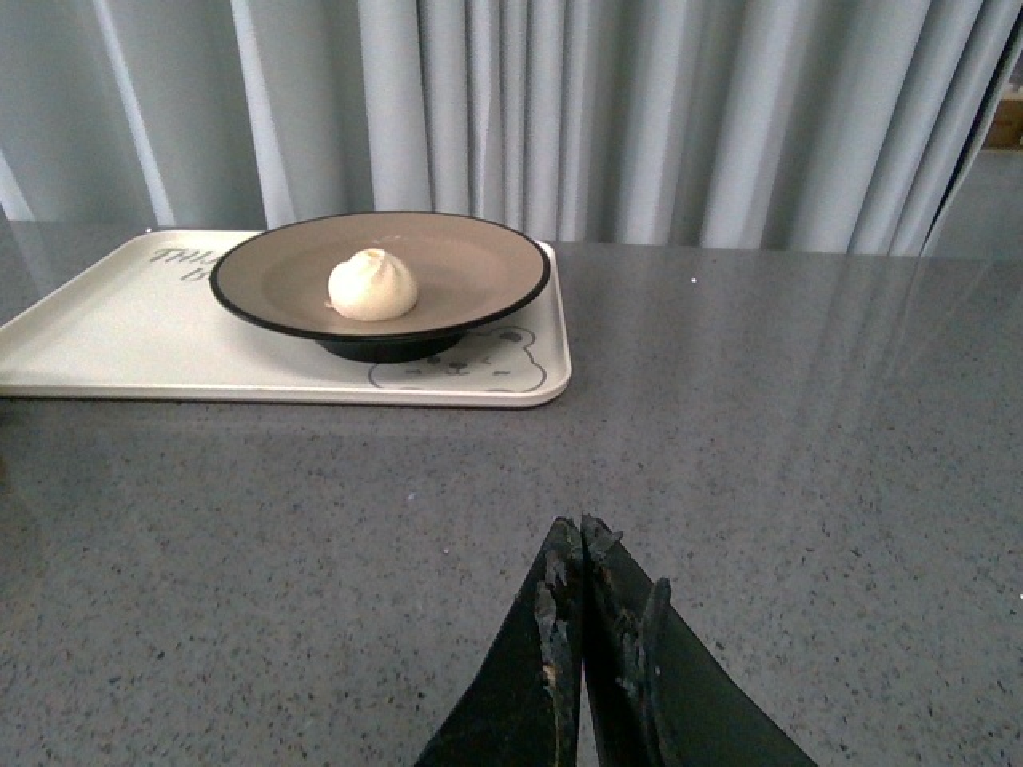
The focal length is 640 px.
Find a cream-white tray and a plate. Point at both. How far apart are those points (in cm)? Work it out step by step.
Cream-white tray: at (136, 328), depth ≈ 46.8 cm
Plate: at (477, 270), depth ≈ 48.5 cm
Offset across the image ≈ 25.6 cm
Depth offset = 48.5 - 46.8 = 1.7 cm
Total distance = sqrt(offset across the image^2 + depth offset^2) = sqrt(25.6^2 + 1.7^2) = 25.7 cm
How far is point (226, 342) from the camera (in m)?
0.448
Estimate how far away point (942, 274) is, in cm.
60.0
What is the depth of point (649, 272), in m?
0.591
